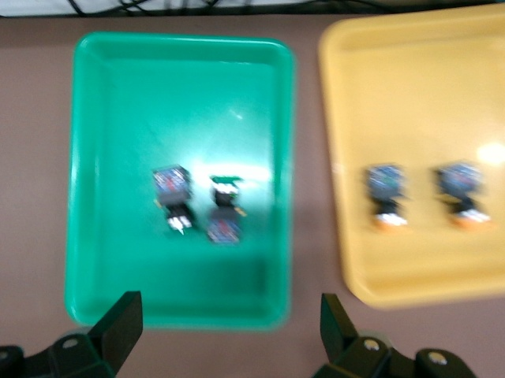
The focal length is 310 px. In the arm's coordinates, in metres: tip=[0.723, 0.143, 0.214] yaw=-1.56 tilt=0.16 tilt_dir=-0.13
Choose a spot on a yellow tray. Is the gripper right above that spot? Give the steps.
Yellow tray: at (414, 82)
Going straight down, the gripper lands at: (240, 247)
Offset right in the image ≈ 0.219 m
Offset up in the image ≈ 0.203 m
Image right, in the arm's axes = (cos(yaw), sin(yaw)) = (cos(-1.56), sin(-1.56)) = (0.011, -1.000)
Image up, in the arm's axes = (-sin(yaw), cos(yaw)) = (1.000, 0.011)
Move = offset right × image right + offset up × image up = 0.219 × (0.011, -1.000) + 0.203 × (1.000, 0.011) = (0.205, -0.217) m
Goal = tip + move = (0.723, 0.143) + (0.205, -0.217) = (0.928, -0.074) m
Distance to move = √(0.205² + (-0.217)²) = 0.299 m
Lined up (within 0.02 m)? 0.299 ≥ 0.02, so no
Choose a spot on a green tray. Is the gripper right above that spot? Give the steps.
Green tray: at (202, 104)
Going straight down, the gripper lands at: (240, 247)
Offset right in the image ≈ -0.045 m
Offset up in the image ≈ 0.175 m
Image right, in the arm's axes = (cos(yaw), sin(yaw)) = (cos(-1.56), sin(-1.56)) = (0.011, -1.000)
Image up, in the arm's axes = (-sin(yaw), cos(yaw)) = (1.000, 0.011)
Move = offset right × image right + offset up × image up = -0.045 × (0.011, -1.000) + 0.175 × (1.000, 0.011) = (0.175, 0.047) m
Goal = tip + move = (0.723, 0.143) + (0.175, 0.047) = (0.898, 0.190) m
Distance to move = √(0.175² + 0.047²) = 0.181 m
Lined up (within 0.02 m)? 0.181 ≥ 0.02, so no
